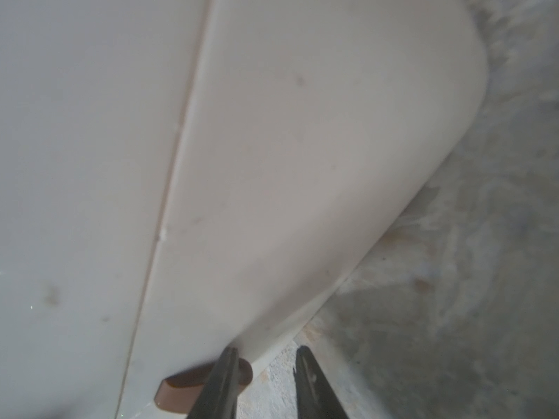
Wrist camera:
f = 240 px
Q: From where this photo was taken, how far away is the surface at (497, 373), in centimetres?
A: Maybe 6.3 cm.
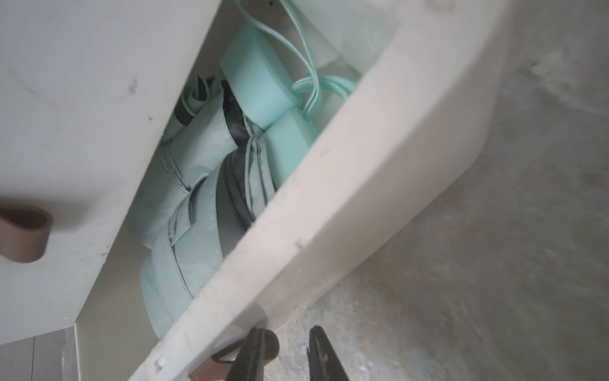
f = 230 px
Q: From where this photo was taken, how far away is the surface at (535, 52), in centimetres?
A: Maybe 9.4 cm.
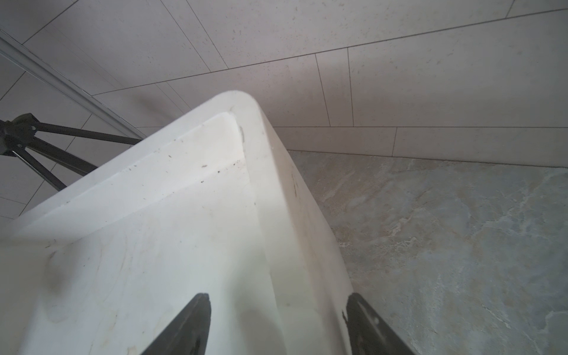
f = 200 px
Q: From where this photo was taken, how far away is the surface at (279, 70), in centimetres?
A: Maybe 27.5 cm.
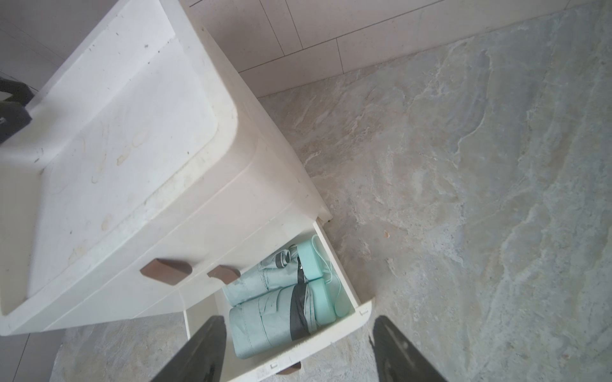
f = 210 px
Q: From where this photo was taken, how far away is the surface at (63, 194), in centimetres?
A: Maybe 22.4 cm.
